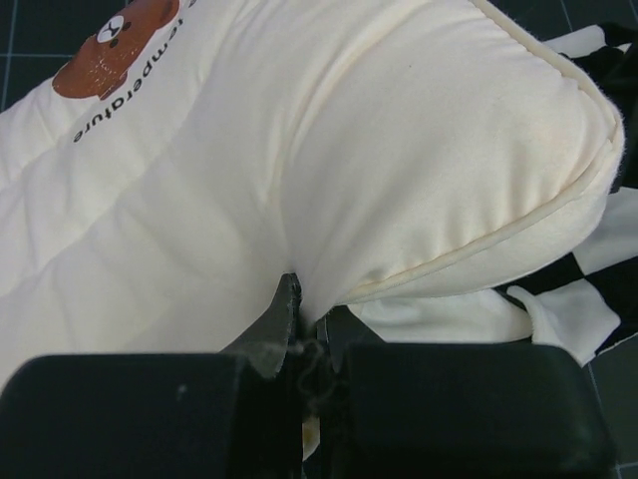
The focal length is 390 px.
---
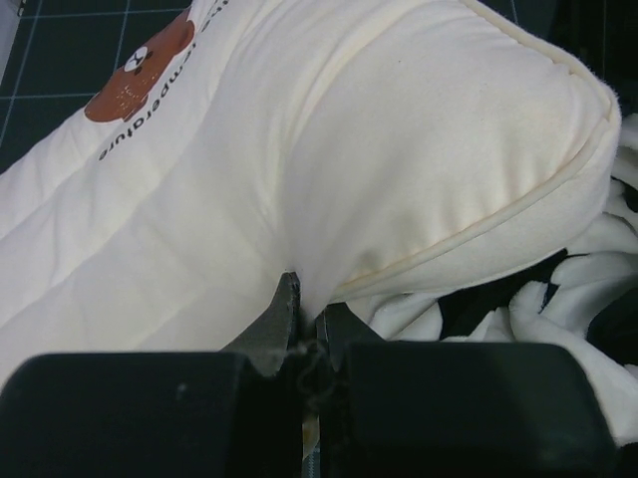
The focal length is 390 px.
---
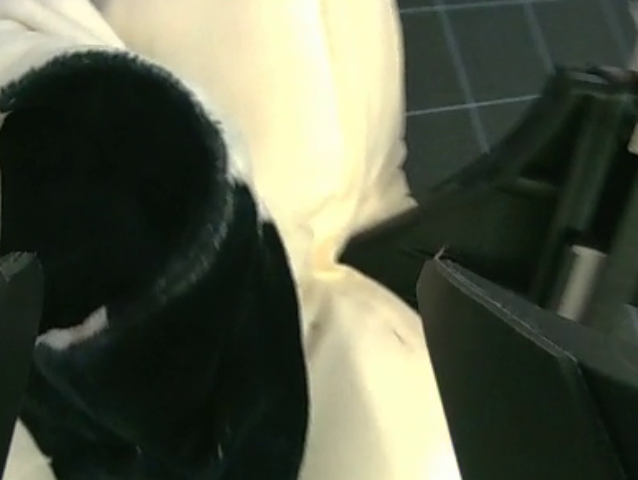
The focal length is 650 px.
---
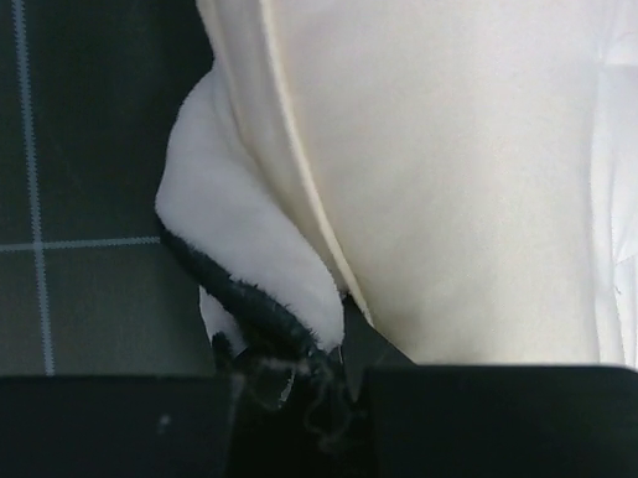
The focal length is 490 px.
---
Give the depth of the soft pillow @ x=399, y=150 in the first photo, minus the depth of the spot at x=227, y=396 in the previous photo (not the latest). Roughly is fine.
-5 centimeters
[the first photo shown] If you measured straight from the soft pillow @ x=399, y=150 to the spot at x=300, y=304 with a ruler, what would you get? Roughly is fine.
5 centimeters
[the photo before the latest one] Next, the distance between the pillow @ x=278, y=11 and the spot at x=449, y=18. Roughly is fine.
49 centimeters
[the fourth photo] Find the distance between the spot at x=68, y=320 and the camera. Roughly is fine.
22 centimeters
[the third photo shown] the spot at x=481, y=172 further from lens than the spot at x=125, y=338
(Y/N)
Y
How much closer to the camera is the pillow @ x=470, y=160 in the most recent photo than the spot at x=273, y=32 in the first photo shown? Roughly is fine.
3 centimeters
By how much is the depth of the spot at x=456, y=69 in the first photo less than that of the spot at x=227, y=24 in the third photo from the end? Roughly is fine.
9 centimeters
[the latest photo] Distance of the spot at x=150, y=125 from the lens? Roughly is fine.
21 centimeters
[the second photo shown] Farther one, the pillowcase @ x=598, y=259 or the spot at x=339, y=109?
the pillowcase @ x=598, y=259
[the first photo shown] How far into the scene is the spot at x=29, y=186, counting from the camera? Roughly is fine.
26 centimeters
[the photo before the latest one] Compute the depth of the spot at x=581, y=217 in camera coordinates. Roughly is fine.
22 centimeters
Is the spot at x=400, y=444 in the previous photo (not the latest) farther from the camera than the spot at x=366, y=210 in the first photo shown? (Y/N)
Y
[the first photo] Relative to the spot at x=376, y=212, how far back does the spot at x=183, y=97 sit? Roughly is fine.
10 centimeters
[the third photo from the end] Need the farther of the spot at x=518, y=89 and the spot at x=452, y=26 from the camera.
the spot at x=452, y=26
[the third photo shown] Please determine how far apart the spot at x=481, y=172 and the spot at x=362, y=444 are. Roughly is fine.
10 centimeters
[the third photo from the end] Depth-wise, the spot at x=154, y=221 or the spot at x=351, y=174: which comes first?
the spot at x=351, y=174
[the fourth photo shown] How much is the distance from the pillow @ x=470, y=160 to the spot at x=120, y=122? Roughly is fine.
15 centimeters
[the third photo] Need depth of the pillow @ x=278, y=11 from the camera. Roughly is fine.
22 centimeters
